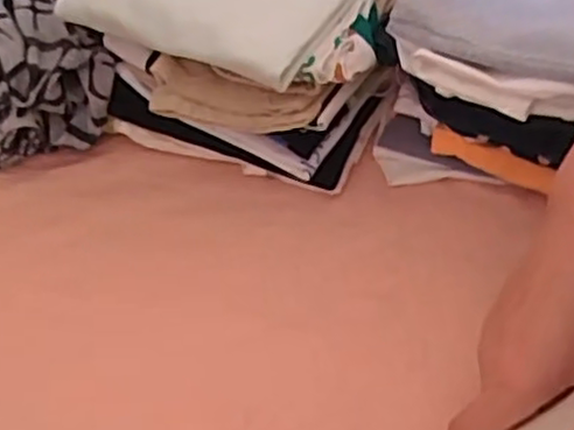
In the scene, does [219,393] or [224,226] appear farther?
[224,226]

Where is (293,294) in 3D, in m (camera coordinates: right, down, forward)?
(0.005, 0.054, 0.552)

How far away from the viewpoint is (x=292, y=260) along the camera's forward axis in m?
0.567

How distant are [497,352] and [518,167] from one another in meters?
0.191

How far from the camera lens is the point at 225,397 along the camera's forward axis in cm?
51.9

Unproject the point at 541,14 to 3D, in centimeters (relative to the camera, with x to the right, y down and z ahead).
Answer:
(16.6, -13.1, 50.0)

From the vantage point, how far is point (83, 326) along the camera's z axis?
55.5cm

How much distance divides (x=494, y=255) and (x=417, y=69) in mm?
142

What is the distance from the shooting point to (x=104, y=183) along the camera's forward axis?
62.4 centimetres

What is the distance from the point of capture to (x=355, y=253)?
22.23 inches

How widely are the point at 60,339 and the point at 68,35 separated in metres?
0.218

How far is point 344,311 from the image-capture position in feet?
1.766

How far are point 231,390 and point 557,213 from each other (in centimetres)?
24.5

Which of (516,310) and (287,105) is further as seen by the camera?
(287,105)

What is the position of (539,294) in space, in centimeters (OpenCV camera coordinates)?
(12.0, 3.7, 37.3)

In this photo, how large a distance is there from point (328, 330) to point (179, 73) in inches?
7.88

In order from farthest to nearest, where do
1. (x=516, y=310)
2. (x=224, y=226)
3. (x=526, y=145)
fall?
(x=224, y=226) > (x=526, y=145) > (x=516, y=310)

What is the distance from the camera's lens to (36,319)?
0.558 meters

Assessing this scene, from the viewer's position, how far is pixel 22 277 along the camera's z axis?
1.903 feet

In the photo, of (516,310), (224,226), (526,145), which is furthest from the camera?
(224,226)

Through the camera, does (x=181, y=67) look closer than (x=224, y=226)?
Yes

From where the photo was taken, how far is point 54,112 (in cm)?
58.9

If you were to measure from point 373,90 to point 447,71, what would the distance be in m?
0.110
